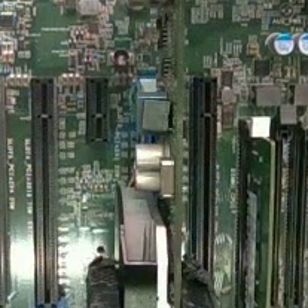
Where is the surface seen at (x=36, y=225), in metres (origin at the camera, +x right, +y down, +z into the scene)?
(-0.047, 0.028, 0.233)

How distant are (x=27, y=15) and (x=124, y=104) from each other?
0.166 ft

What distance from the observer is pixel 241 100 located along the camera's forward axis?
0.764ft

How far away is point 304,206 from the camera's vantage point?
242 mm

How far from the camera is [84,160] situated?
0.231 metres

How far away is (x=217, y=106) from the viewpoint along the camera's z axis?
232 millimetres

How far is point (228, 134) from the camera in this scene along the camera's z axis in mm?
234

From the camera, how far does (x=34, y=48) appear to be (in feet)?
0.725

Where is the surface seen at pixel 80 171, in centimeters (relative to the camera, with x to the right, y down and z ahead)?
(-2.9, 0.7, 23.1)

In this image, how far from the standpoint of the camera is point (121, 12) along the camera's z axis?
222mm

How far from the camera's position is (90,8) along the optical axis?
218 millimetres

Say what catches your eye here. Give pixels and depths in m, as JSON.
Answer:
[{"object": "green motherboard", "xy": [10, 36], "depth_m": 0.219}]

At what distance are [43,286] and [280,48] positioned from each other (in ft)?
0.431
